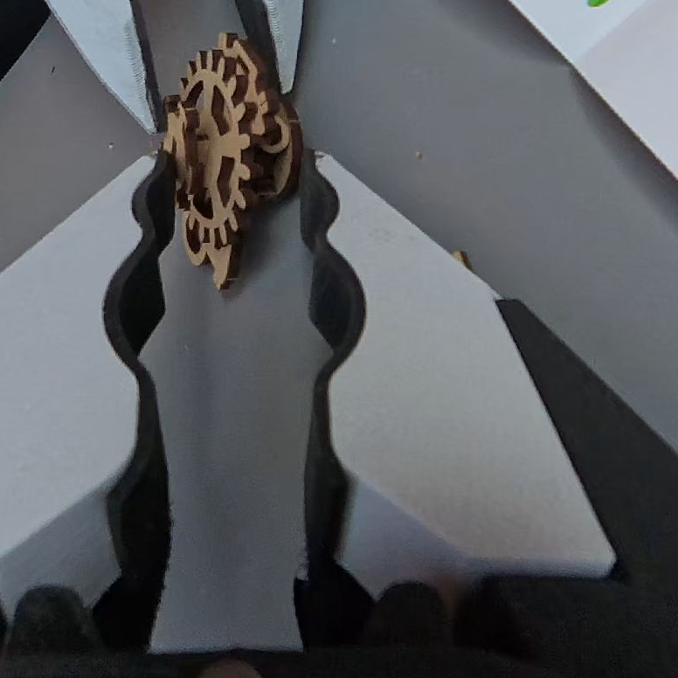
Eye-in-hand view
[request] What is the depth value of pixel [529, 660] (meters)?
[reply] 0.065 meters.
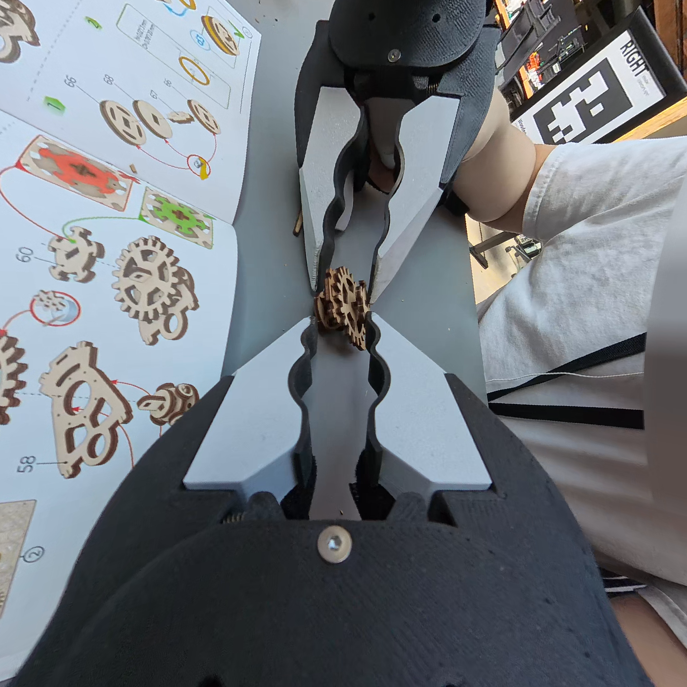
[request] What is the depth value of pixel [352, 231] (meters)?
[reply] 0.213 meters.
